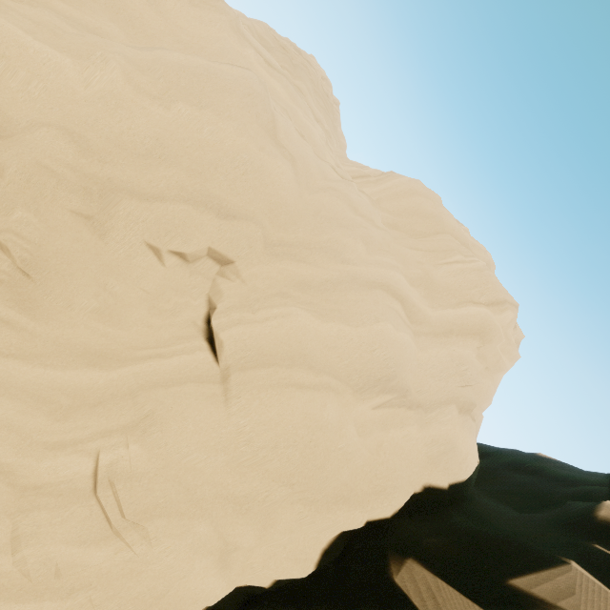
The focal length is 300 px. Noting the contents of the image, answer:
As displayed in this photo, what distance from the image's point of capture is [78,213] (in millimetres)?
6215

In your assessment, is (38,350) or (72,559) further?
(38,350)

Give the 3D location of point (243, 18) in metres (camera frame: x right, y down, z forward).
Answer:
(-3.08, -14.33, 15.26)

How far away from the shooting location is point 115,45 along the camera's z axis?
248 inches

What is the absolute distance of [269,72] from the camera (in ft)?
29.0

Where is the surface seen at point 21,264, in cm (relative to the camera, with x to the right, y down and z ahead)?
(-536, -77, 577)

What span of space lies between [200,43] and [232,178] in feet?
14.1

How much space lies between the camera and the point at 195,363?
648cm

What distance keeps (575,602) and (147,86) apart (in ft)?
37.5

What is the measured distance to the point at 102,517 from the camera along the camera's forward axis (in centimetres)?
536

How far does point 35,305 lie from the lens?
6125 millimetres

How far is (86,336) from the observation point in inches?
258

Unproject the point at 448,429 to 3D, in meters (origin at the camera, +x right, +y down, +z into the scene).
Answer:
(3.49, 3.03, 7.43)

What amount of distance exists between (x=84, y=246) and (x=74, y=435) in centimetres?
378

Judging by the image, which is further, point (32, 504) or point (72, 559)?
point (32, 504)

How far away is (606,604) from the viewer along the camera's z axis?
425 cm

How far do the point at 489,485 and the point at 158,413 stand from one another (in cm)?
992

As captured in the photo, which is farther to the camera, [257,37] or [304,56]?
[304,56]

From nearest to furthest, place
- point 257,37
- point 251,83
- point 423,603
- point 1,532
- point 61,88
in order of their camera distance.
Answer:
point 423,603 → point 1,532 → point 61,88 → point 251,83 → point 257,37

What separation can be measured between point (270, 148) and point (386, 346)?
5.32 m

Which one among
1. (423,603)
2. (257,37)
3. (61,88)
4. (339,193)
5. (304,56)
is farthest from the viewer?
(304,56)

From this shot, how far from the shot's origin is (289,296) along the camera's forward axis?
6879 millimetres

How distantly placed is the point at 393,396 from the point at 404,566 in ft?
9.88
